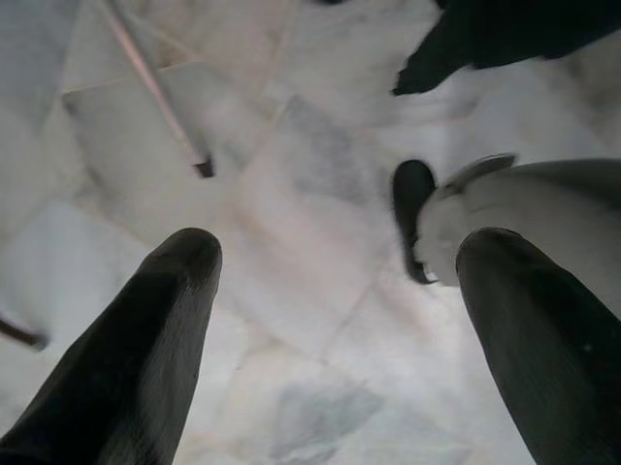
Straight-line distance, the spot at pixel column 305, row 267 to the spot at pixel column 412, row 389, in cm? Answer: 26.8 cm.
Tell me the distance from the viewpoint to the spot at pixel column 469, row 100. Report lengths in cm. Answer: 56.2 cm.
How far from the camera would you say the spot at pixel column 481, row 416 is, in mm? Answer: 639 mm.
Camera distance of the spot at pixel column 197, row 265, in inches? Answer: 3.3 in.
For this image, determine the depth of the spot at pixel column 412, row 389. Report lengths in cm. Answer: 64.0 cm.
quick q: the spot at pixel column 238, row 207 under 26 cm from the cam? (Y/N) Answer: N.
